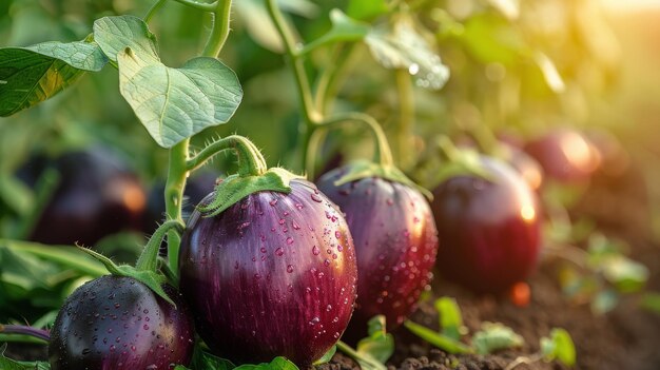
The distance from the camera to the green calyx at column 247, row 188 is 76.7 centimeters.
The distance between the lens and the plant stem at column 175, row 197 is 80.4 centimeters.
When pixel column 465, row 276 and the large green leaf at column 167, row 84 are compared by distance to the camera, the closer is the large green leaf at column 167, row 84.
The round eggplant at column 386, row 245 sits 87.6 centimeters from the camera.
